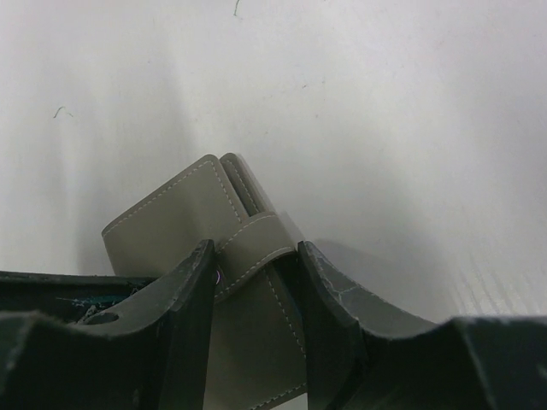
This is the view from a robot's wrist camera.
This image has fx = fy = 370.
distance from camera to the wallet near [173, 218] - 0.171m
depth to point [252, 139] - 0.178m
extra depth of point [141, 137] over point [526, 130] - 0.063m
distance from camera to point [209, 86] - 0.195m
